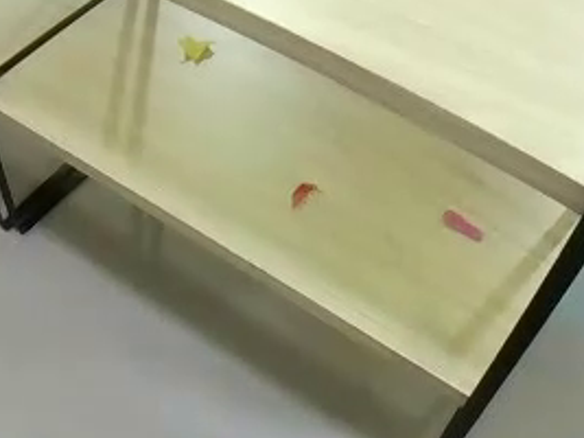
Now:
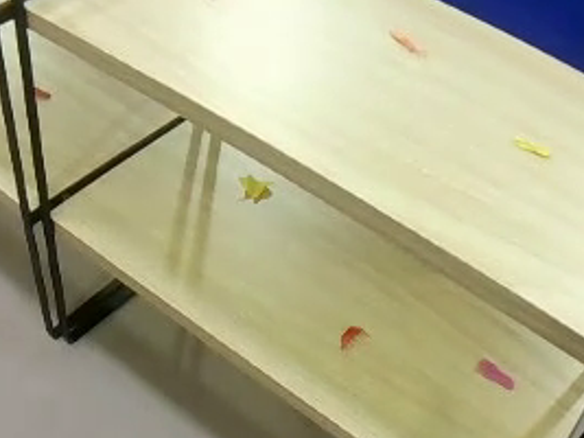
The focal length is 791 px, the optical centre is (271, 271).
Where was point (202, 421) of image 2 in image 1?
[163, 301]
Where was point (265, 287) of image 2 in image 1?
[210, 150]
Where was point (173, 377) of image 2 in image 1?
[131, 259]
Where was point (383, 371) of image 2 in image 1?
[340, 228]
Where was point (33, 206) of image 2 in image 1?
out of view
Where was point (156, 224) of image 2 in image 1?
[93, 96]
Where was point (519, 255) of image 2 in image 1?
[462, 77]
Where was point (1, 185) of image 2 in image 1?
out of view
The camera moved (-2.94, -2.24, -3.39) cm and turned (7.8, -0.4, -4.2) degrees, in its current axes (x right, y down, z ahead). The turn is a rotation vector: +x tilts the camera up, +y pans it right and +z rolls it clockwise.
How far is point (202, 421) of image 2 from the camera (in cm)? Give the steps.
In image 1: (163, 301)
Lens distortion: small
With the camera's turn undone = (163, 301) rotated by (-7.8, 0.4, 4.2) degrees = (161, 402)
Shift in x = 161 − 202 = -41 px
Pixels from centre = 161 − 271 = -110 px
Depth = (focal length × move right − pixels from centre × move ahead) ÷ shift = (791 × (-2.94) − (-110) × (-3.39)) ÷ (-41) = (-2325.54 − 372.9) ÷ (-41) = -2698.44 ÷ (-41) = 65.8 cm
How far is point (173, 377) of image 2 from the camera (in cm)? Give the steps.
In image 1: (131, 259)
Lens distortion: small
With the camera's turn undone = (131, 259) rotated by (-7.8, 0.4, 4.2) degrees = (133, 357)
Shift in x = 133 − 173 = -40 px
Pixels from centre = 133 − 271 = -138 px
Depth = (focal length × move right − pixels from centre × move ahead) ÷ shift = (791 × (-2.94) − (-138) × (-3.39)) ÷ (-40) = (-2325.54 − 467.82) ÷ (-40) = -2793.36 ÷ (-40) = 69.8 cm
